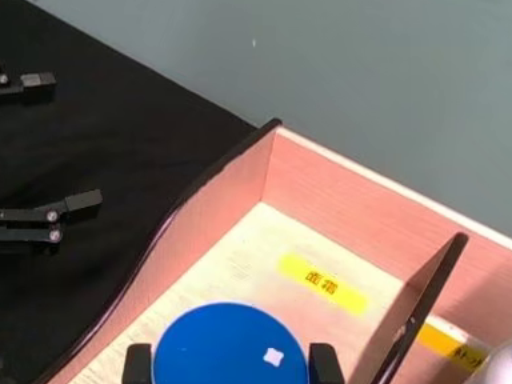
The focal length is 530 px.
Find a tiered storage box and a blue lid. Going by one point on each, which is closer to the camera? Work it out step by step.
Tiered storage box: pixel (343, 200), depth ≈ 27.7 cm
Blue lid: pixel (230, 376), depth ≈ 15.7 cm
Compare the depths: 15.7 < 27.7
Closer: blue lid
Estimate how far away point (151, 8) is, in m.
0.54
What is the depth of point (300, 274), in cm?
27.9
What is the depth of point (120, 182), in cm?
44.4
